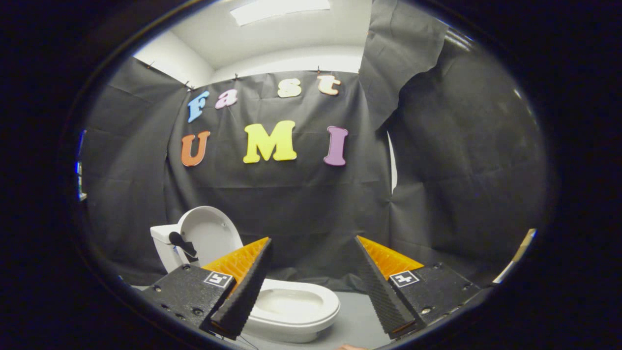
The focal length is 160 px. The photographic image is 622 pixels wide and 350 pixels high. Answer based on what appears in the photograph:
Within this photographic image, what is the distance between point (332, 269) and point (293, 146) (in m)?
1.12

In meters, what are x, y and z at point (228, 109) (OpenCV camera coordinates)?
(-0.734, -0.673, 1.156)

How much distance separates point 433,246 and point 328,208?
0.76 metres

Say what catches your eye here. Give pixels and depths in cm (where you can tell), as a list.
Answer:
- black cloth wall [300,205]: 110.1 cm
- grey floor [357,320]
- tank [162,244]

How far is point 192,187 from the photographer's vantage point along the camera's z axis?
3.627 ft

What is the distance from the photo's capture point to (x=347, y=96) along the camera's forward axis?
1.13 m

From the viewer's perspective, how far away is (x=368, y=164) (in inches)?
40.47

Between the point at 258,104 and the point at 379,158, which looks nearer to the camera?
the point at 379,158

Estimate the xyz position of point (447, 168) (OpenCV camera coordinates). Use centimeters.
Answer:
(56.3, -3.6, 47.2)

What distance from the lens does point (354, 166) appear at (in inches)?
42.59

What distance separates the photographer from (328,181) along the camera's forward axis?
1104 millimetres

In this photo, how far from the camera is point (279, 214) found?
3.599 ft

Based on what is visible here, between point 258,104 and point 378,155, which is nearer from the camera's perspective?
point 378,155

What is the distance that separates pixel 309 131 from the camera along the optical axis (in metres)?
1.11

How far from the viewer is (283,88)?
3.798ft

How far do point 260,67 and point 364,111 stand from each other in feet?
3.99

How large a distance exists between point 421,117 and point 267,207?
115.1 cm
